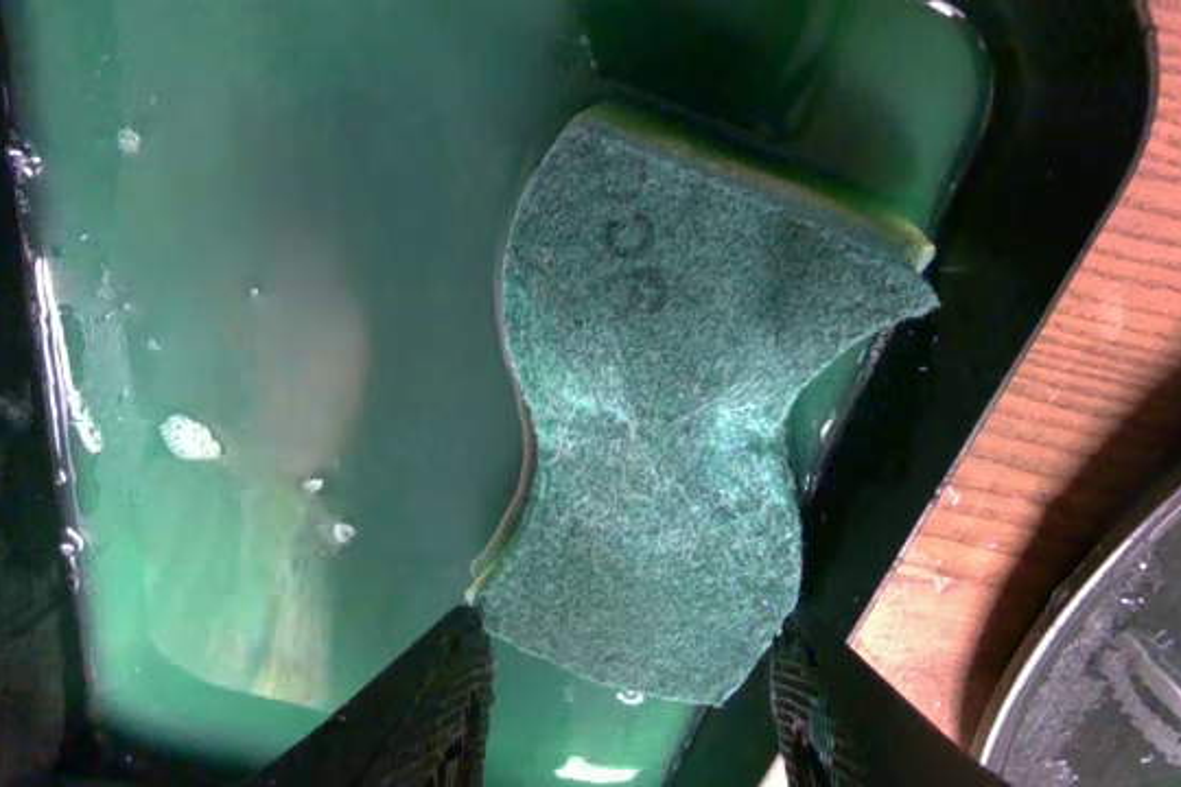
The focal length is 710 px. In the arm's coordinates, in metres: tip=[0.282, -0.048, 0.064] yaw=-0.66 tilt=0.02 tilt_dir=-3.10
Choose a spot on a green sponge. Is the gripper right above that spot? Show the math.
Green sponge: at (679, 416)
Going straight down, the gripper lands at: (630, 463)
Gap right in the image ≈ 0.009 m
Gap up in the image ≈ 0.011 m
Image right, in the arm's axes = (cos(yaw), sin(yaw)) = (cos(-0.66), sin(-0.66)) = (0.790, -0.613)
Image up, in the arm's axes = (-sin(yaw), cos(yaw)) = (0.613, 0.790)
Move = gap right × image right + gap up × image up = 0.009 × (0.790, -0.613) + 0.011 × (0.613, 0.790) = (0.014, 0.003) m
Goal = tip + move = (0.282, -0.048) + (0.014, 0.003) = (0.296, -0.045) m
Length of the move = √(0.014² + 0.003²) = 0.014 m
Lined up (within 0.02 m)? 0.014 < 0.02, so yes
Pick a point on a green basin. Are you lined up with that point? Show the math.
Green basin: at (254, 329)
Going straight down, the gripper lands at: (630, 463)
Gap right in the image ≈ -0.082 m
Gap up in the image ≈ 0.015 m
Image right, in the arm's axes = (cos(yaw), sin(yaw)) = (cos(-0.66), sin(-0.66)) = (0.790, -0.613)
Image up, in the arm's axes = (-sin(yaw), cos(yaw)) = (0.613, 0.790)
Move = gap right × image right + gap up × image up = -0.082 × (0.790, -0.613) + 0.015 × (0.613, 0.790) = (-0.056, 0.062) m
Goal = tip + move = (0.282, -0.048) + (-0.056, 0.062) = (0.226, 0.014) m
Length of the move = √((-0.056)² + 0.062²) = 0.084 m
Lined up (within 0.02 m)? 0.084 ≥ 0.02, so no
